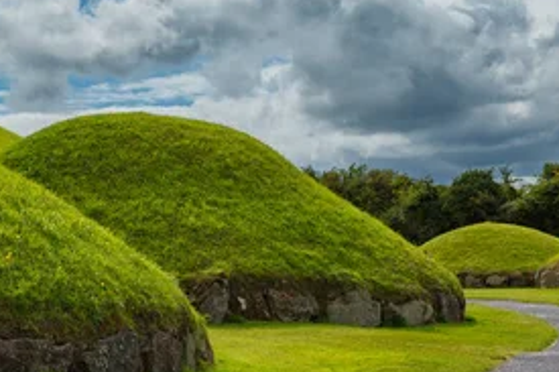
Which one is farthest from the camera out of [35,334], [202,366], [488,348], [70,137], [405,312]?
[70,137]

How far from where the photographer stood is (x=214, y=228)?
4370cm

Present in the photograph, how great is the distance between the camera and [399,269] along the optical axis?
43.7m

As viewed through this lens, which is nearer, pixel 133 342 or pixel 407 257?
pixel 133 342

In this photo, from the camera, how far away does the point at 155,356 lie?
21.4 metres

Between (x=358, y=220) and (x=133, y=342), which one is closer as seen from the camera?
(x=133, y=342)

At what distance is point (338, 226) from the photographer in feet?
153

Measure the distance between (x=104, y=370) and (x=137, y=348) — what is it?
51.5 inches

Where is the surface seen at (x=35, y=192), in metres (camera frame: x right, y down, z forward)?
(-6.15, 0.15, 25.66)

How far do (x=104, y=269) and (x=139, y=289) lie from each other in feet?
2.91

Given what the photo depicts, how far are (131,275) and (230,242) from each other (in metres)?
19.9

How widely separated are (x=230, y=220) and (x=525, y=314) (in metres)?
15.0

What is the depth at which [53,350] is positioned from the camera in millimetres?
18677

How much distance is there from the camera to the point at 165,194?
156ft

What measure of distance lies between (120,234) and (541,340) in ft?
62.2

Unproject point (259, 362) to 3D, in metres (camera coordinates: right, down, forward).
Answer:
(-0.51, 4.49, 25.87)

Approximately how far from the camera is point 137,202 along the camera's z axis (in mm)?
46702

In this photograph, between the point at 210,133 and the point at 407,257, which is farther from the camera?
the point at 210,133

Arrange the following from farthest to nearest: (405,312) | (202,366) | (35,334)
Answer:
(405,312) > (202,366) > (35,334)

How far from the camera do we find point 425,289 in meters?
42.7

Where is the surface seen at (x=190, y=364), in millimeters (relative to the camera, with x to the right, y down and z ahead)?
(-1990, 3991, 22791)

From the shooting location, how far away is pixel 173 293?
79.5ft

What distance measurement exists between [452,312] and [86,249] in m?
23.6
